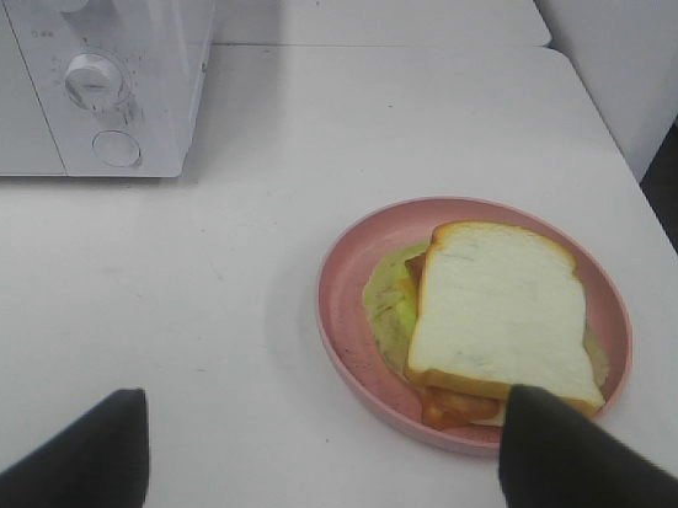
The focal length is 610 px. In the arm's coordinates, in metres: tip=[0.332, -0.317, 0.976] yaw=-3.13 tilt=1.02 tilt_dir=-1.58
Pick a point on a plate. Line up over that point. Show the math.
Plate: at (345, 314)
Where the gripper would land: below the picture
Error right in the picture ≈ 0.028 m
Error up in the picture ≈ 0.190 m
Picture right, in the arm's axes = (cos(yaw), sin(yaw)) = (cos(-3.13), sin(-3.13)) = (-1.000, -0.012)
Picture up, in the arm's axes = (-sin(yaw), cos(yaw)) = (0.012, -1.000)
Move = error right · picture right + error up · picture up = 0.028 · (-1.000, -0.012) + 0.190 · (0.012, -1.000) = (-0.026, -0.190) m
Target = tip + move = (0.332, -0.317) + (-0.026, -0.190) = (0.306, -0.507) m
Distance to move = √((-0.026)² + (-0.190)²) = 0.192 m
Lined up before the move (within 0.02 m)? 0.192 ≥ 0.02, so no
